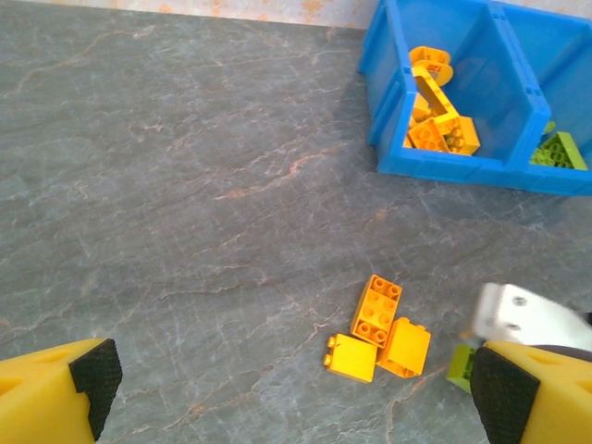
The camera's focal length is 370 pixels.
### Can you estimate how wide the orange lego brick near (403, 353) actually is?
Approx. 3.4 centimetres.

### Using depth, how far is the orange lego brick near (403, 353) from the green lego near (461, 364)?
Approx. 5.4 centimetres.

